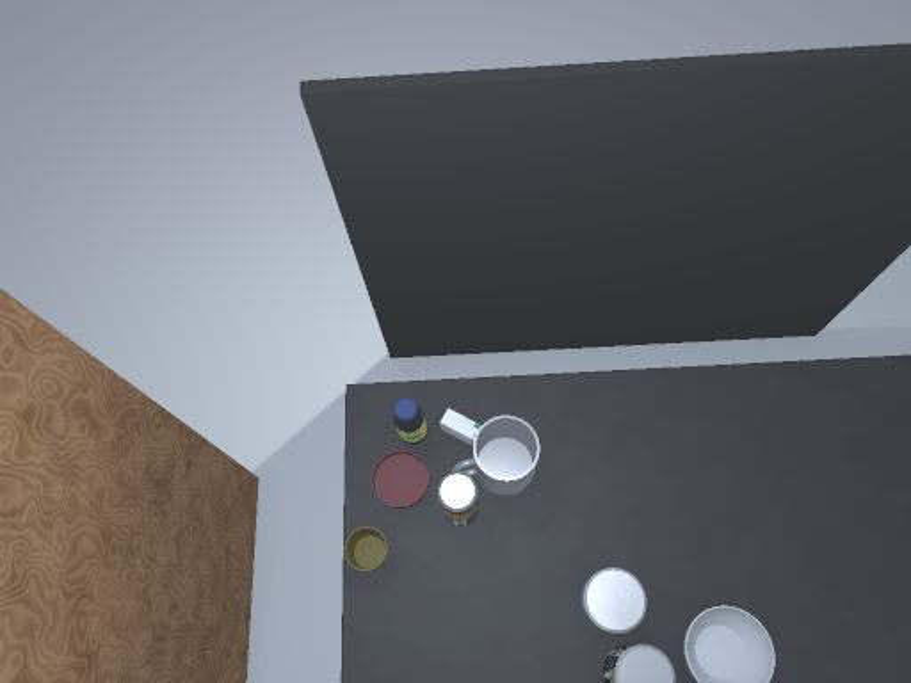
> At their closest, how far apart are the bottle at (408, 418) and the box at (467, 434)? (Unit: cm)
2.1
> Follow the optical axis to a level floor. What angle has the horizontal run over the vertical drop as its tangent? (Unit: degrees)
22
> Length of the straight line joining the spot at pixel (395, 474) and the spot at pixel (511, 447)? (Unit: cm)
17.9
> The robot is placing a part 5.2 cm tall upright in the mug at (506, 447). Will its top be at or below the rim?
yep
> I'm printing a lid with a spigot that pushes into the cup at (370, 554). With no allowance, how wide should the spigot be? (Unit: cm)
5.7
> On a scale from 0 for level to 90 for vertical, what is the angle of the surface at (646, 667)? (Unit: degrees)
0
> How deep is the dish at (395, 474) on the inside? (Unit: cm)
1.4
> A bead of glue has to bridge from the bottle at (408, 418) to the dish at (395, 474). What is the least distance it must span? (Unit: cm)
1.5
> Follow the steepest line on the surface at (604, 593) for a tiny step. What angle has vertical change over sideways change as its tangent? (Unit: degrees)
0
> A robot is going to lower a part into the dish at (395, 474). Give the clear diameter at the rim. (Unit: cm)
8.2
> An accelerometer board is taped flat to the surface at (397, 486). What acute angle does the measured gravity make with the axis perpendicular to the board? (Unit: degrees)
0
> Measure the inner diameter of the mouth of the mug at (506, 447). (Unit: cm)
8.4
